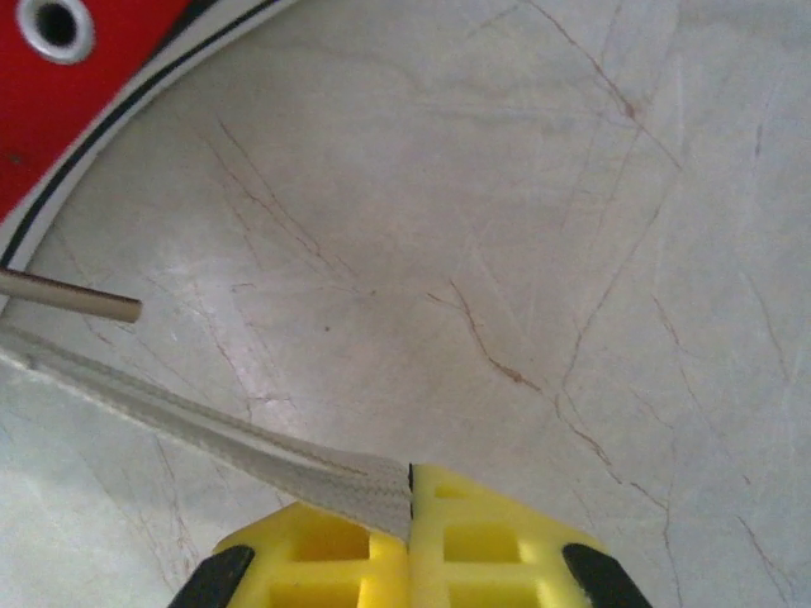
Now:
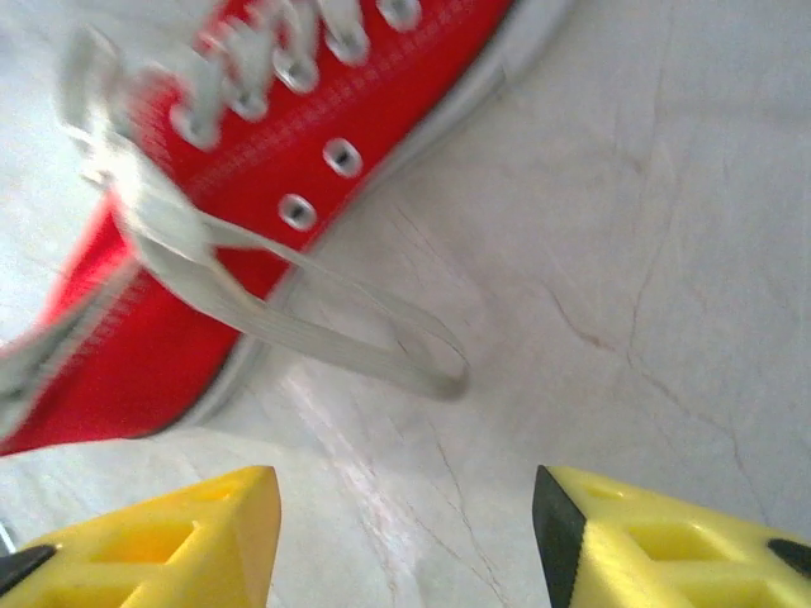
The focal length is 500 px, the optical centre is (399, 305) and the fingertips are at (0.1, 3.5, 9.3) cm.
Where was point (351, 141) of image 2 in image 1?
out of view
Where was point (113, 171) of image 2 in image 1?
out of view
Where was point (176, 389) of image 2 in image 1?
out of view
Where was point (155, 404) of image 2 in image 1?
out of view
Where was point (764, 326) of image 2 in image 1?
[745, 379]
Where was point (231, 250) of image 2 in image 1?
out of view
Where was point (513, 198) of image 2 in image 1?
[420, 132]
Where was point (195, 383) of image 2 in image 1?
out of view
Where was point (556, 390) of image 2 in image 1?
[451, 434]
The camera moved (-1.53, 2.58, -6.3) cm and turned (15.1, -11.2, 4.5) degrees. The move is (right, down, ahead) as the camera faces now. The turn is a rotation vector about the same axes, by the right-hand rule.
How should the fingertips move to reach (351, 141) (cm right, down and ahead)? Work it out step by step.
Same point in image 1: out of view, so can't triangulate
Estimated depth ~ 13.2 cm
Right of the camera = (x - centre x) * depth / focal length = (351 - 399) * 13.2 / 500 = -1.3 cm
Down from the camera = (y - centre y) * depth / focal length = (141 - 305) * 13.2 / 500 = -4.3 cm
From the fingertips = (right, down, depth) - fingertips = (-1.3, -4.3, 13.2) - (0.1, 3.5, 9.3) = (-1.4, -7.8, 3.9) cm
Would closing now pinch that exact spot? no
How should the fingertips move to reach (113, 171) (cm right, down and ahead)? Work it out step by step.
Same point in image 1: out of view, so can't triangulate
Estimated depth ~ 11.6 cm
Right of the camera = (x - centre x) * depth / focal length = (113 - 399) * 11.6 / 500 = -6.6 cm
Down from the camera = (y - centre y) * depth / focal length = (171 - 305) * 11.6 / 500 = -3.1 cm
From the fingertips = (right, down, depth) - fingertips = (-6.6, -3.1, 11.6) - (0.1, 3.5, 9.3) = (-6.7, -6.6, 2.3) cm
Would closing now pinch that exact spot? no
